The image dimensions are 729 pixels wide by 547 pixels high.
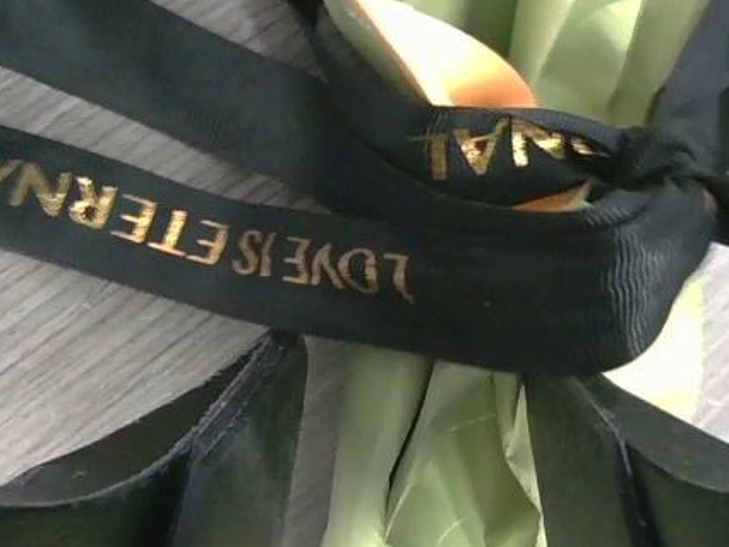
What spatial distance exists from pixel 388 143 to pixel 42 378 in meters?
0.094

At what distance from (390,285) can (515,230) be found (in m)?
0.025

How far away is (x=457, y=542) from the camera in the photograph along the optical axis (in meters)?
0.155

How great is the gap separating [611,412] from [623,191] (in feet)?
0.110

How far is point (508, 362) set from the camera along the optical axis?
10.9 centimetres

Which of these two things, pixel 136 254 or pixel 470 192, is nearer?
pixel 470 192

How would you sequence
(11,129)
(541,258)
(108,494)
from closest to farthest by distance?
(108,494) < (541,258) < (11,129)

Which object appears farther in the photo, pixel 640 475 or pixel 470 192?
pixel 470 192

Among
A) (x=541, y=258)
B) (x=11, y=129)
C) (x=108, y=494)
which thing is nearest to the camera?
(x=108, y=494)

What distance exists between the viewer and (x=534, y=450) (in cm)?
13.6

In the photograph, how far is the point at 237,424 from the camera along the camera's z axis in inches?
3.88

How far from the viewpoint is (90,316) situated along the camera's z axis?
15.7 centimetres

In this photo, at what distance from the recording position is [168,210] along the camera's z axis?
0.150m

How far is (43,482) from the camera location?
2.80 inches

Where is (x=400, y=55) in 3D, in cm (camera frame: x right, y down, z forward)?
(0.6, -3.7, 11.5)

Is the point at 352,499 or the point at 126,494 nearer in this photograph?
the point at 126,494

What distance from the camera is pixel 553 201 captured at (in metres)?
0.111

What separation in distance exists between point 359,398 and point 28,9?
0.349 ft

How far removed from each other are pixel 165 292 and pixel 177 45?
2.09 inches

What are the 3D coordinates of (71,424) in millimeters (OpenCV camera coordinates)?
(-67, 34, 160)

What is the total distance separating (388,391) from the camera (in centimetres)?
15.1

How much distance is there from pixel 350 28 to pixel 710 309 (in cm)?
16.0

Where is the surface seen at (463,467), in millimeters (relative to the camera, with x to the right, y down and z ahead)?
(23, 44, 153)
